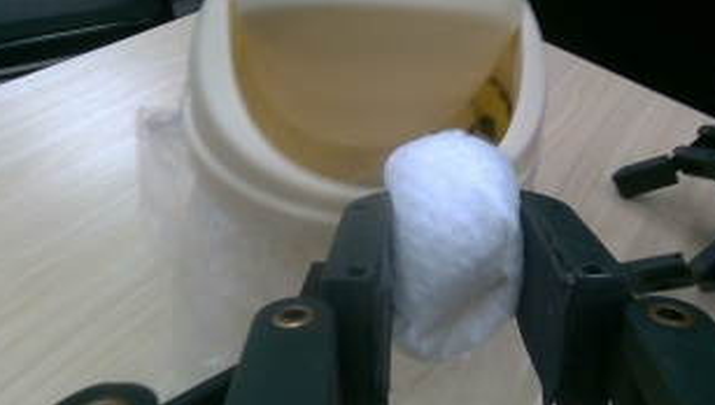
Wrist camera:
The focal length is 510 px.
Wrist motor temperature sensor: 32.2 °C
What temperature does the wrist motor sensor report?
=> 32.2 °C
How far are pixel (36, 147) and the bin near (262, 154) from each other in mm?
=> 285 mm
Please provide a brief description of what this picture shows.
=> A dark robotic gripper holds a soft white wad of material in front of a cream-coloured bin with a plastic liner, which stands on a light wood-grain table.
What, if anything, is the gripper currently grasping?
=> A soft white wad of material
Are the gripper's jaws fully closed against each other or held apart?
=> Held apart
